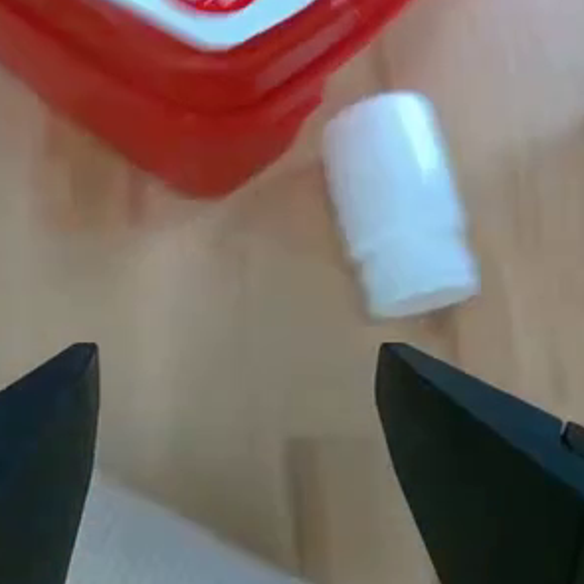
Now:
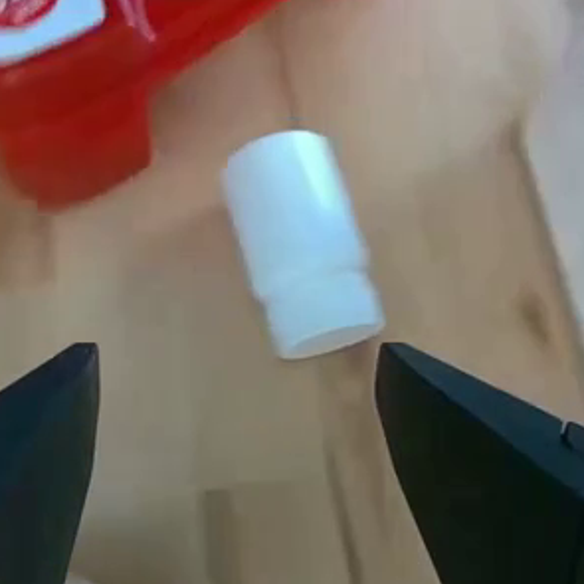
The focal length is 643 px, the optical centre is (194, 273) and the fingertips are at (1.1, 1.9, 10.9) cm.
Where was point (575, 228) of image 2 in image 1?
out of view
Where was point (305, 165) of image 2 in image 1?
[408, 128]
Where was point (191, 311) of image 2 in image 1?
[280, 266]
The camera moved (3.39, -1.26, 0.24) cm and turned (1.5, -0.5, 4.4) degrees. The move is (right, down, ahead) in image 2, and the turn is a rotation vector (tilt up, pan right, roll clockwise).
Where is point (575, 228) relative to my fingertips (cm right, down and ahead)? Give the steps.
Match in image 1: out of view, so can't triangulate
Depth ≈ 22.8 cm
Right of the camera = (x − centre x) × depth / focal length = (575 − 194) × 22.8 / 643 = 13.5 cm
Down from the camera = (y − centre y) × depth / focal length = (228 − 273) × 22.8 / 643 = -1.6 cm
Offset = (right, down, depth) − fingertips = (13.5, -1.6, 22.8) − (1.1, 1.9, 10.9) = (12.4, -3.5, 11.9) cm
Would closing now pinch that exact spot? no
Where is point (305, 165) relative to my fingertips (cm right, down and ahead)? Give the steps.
Match in image 1: (408, 128)
Lens distortion: small
Corrected for the turn = (408, 128) rotated by (-1.5, 0.5, -4.4) degrees = (402, 129)
Parallax in x = 402 − 305 = 97 px
Pixels from centre = 402 − 194 = 208 px
Depth = (focal length × move right − pixels from centre × move ahead) / parallax = (643 × 3.39 − 208 × 0.24) / 97 = (2179.77 − 49.92) / 97 = 2129.85 / 97 = 22.0 cm
Right of the camera = (x − centre x) × depth / focal length = (305 − 194) × 22.0 / 643 = 3.8 cm
Down from the camera = (y − centre y) × depth / focal length = (165 − 273) × 22.0 / 643 = -3.7 cm
Offset = (right, down, depth) − fingertips = (3.8, -3.7, 22.0) − (1.1, 1.9, 10.9) = (2.7, -5.6, 11.1) cm
Would closing now pinch that exact spot? no
